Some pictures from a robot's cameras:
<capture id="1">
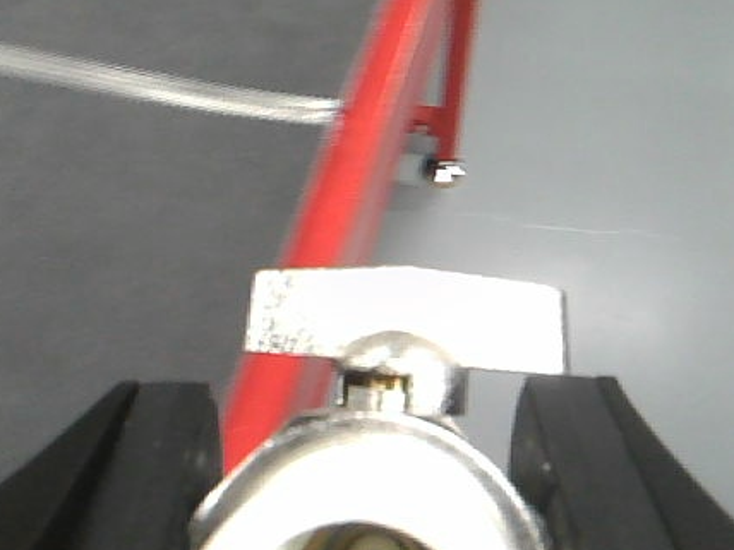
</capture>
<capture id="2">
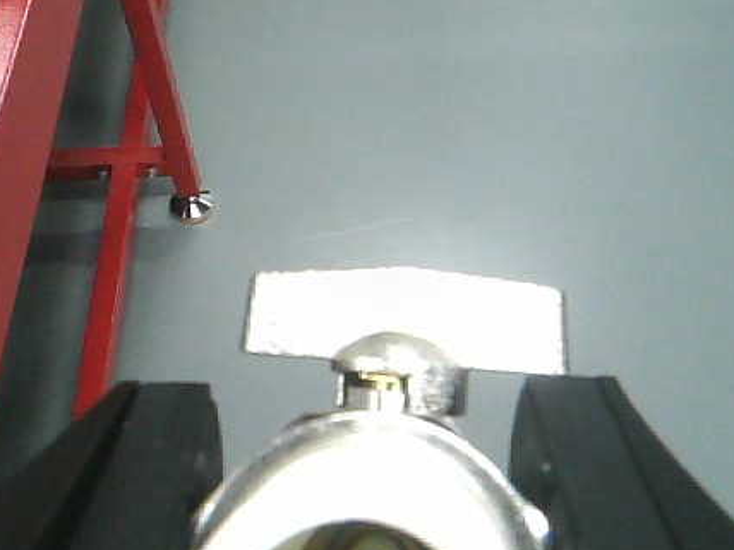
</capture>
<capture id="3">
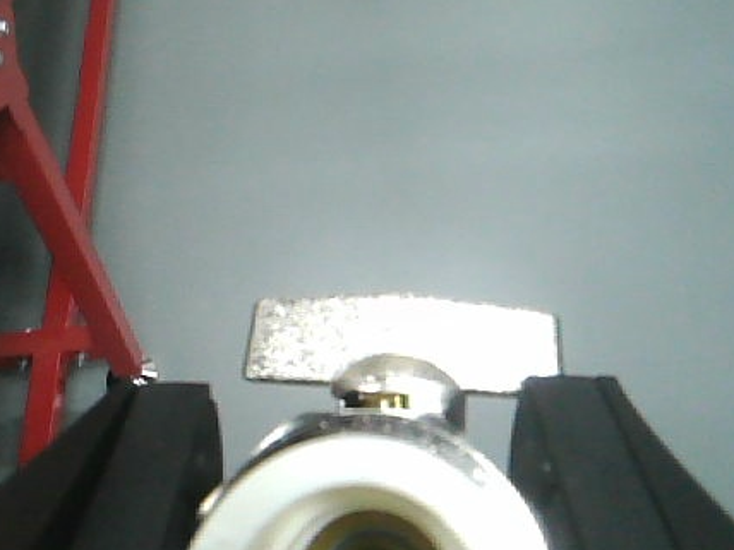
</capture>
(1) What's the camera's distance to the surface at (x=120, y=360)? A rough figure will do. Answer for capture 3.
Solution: 128 cm from the camera.
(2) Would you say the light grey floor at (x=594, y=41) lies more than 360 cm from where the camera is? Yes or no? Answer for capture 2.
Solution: No.
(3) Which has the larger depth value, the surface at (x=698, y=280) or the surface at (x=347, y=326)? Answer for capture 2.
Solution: I think the surface at (x=698, y=280).
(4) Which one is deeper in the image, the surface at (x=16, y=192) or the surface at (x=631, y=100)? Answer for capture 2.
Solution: The surface at (x=631, y=100), by depth.
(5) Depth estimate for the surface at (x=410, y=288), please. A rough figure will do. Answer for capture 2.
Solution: Depth: 21 cm.
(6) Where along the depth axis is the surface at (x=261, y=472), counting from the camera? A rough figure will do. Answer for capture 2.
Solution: Looks like 11 cm.
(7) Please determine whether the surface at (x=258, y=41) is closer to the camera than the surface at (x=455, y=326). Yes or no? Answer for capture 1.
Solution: No.
